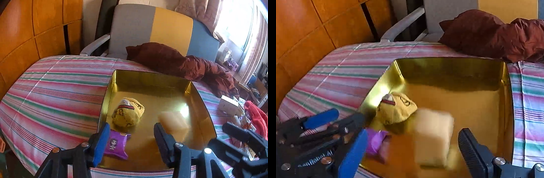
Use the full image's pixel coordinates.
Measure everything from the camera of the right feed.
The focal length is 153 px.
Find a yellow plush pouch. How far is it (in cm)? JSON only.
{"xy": [396, 108], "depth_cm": 28.5}
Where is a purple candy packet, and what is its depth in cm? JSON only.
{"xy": [375, 141], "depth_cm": 26.2}
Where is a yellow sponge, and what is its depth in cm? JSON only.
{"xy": [433, 138], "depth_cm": 19.7}
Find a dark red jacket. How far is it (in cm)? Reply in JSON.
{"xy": [525, 37], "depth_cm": 27.0}
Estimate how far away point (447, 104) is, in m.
0.304
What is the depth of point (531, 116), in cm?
22.0
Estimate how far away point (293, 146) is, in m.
0.094
